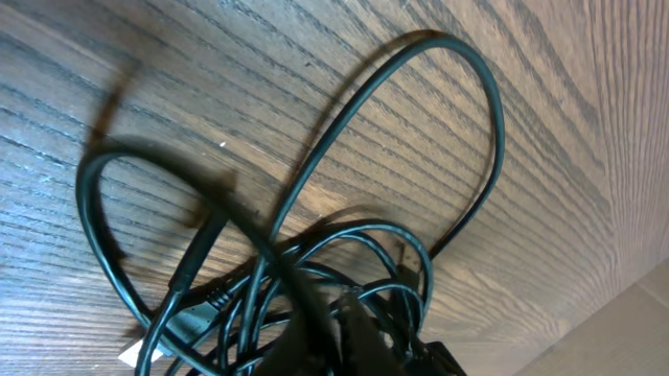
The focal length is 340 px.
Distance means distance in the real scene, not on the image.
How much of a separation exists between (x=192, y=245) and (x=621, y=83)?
0.23 metres

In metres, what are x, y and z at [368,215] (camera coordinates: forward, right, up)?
(0.158, 0.015, -0.012)

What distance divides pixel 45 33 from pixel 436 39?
0.340ft

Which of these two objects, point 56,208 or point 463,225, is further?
point 463,225

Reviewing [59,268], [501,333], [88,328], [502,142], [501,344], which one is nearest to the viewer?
[59,268]

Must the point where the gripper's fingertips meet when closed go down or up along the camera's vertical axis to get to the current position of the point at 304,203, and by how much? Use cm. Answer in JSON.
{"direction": "up", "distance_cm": 2.8}

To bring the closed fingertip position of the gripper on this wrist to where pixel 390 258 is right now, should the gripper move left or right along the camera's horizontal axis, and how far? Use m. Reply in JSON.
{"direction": "right", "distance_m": 0.029}

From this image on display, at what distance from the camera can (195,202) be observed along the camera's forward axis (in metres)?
0.11

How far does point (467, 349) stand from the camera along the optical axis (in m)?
0.42

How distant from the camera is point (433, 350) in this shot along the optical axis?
170mm

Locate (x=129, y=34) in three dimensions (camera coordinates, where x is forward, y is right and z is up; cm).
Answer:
(7.6, -4.7, 3.5)

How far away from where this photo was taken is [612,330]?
729 millimetres

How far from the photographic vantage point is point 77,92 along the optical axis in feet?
0.26

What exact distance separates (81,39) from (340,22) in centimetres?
6.3

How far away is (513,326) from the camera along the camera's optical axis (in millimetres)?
450

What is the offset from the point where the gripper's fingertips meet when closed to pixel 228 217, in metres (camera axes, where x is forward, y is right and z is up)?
(0.024, -0.036, 0.024)

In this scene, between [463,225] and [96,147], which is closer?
[96,147]

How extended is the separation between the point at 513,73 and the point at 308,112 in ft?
0.30

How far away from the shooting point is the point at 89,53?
0.246 feet

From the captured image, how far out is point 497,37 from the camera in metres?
0.12

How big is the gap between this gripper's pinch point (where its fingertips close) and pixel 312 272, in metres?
0.06

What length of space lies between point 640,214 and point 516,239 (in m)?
0.23

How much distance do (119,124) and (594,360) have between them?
3.193 feet

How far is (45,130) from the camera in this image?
8.0cm

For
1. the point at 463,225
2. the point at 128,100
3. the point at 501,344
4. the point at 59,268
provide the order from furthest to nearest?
the point at 501,344 > the point at 463,225 > the point at 59,268 > the point at 128,100

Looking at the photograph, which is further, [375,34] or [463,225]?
[463,225]

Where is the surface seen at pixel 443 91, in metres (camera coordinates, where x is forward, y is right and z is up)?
(0.129, 0.041, 0.037)
